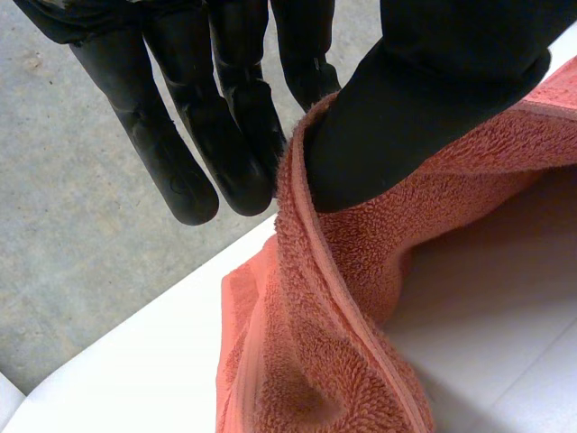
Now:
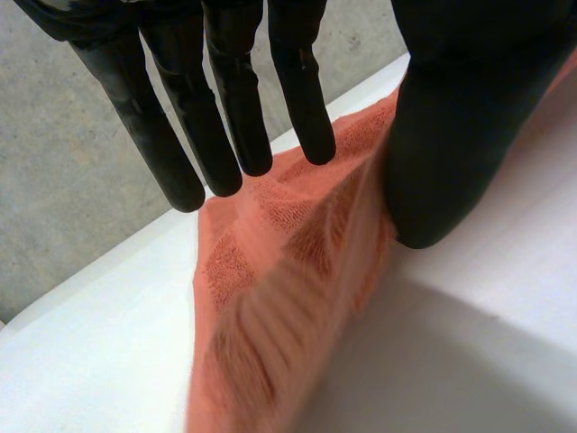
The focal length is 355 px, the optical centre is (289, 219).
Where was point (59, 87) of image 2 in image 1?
[88, 163]
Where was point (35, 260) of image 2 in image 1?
[58, 328]
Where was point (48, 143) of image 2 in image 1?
[76, 215]
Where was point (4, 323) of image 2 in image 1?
[25, 394]
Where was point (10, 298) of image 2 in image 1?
[31, 367]
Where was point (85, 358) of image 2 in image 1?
out of view
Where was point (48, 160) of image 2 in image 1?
[75, 230]
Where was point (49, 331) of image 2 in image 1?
[73, 414]
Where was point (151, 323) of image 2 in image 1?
[180, 420]
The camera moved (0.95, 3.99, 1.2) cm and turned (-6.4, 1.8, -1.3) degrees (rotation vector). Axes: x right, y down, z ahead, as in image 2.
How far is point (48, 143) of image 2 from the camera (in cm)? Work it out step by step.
In image 1: (76, 215)
Lens distortion: small
Without the rotation = (76, 215) rotated by (6.4, -1.8, 1.3) degrees = (59, 170)
Shift in y = 170 - 143 = 27 px
Pixels from centre = 170 - 219 = -49 px
Depth = (focal length * move down - pixels from centre * move ahead) / shift = (355 * 3.99 - (-49) * 1.2) / 27 = (1416.45 - (-58.8)) / 27 = 1475.25 / 27 = 54.6 cm
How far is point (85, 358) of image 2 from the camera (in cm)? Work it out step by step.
In image 1: out of view, so can't triangulate
Estimated depth ~ 26.5 cm
